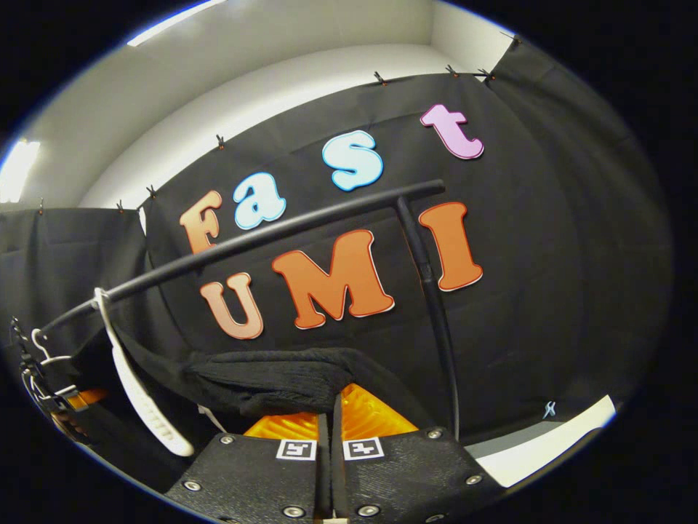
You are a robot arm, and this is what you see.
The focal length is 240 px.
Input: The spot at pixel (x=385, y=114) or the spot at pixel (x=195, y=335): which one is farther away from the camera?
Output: The spot at pixel (x=195, y=335)
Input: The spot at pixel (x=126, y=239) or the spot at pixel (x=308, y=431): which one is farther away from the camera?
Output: The spot at pixel (x=126, y=239)
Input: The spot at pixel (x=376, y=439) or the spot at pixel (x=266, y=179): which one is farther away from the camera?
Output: The spot at pixel (x=266, y=179)
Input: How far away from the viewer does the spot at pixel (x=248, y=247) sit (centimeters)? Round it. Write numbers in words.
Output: Twenty-four centimetres
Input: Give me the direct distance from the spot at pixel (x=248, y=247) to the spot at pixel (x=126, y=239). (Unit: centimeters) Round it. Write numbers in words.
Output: One hundred forty-four centimetres
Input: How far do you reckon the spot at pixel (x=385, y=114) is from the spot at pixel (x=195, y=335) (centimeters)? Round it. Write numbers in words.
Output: One hundred fifty centimetres
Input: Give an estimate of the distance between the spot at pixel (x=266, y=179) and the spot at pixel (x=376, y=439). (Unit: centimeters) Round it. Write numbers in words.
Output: One hundred one centimetres
